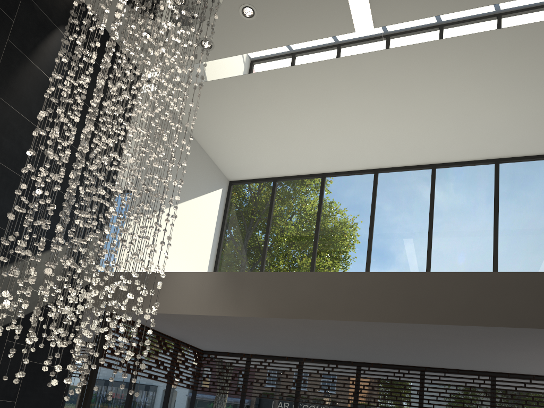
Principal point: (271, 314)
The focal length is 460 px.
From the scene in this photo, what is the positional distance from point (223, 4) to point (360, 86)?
74.0 inches

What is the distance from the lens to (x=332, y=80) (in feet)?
18.5

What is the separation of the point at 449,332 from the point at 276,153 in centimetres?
435

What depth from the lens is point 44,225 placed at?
4.07m

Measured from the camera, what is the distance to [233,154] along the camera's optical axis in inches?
295

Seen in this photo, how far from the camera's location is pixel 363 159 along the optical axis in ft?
23.3

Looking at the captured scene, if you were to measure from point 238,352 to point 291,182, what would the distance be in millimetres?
3058

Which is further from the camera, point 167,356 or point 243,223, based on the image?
point 243,223

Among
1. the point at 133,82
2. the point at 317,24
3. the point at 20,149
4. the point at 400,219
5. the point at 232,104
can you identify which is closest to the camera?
the point at 20,149

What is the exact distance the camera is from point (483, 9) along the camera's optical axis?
4.49 metres

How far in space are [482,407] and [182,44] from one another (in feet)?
17.3

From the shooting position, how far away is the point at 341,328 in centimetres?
470

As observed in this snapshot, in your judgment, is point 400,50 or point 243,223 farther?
point 243,223

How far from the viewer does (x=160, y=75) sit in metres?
3.81

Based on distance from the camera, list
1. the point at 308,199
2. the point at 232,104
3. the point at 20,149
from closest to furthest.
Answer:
the point at 20,149
the point at 232,104
the point at 308,199

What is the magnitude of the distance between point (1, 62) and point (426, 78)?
4492mm

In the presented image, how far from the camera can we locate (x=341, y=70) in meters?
5.47

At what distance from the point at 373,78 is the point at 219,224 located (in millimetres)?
3517

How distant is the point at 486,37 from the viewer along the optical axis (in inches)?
188

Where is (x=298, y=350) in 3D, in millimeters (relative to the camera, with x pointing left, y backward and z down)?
(-359, -6259, 496)

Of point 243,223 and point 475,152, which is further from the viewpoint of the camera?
point 243,223

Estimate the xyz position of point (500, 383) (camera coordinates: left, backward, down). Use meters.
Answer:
(-2.92, -5.85, 0.88)

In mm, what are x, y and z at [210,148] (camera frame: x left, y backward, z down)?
(999, -7395, -2673)
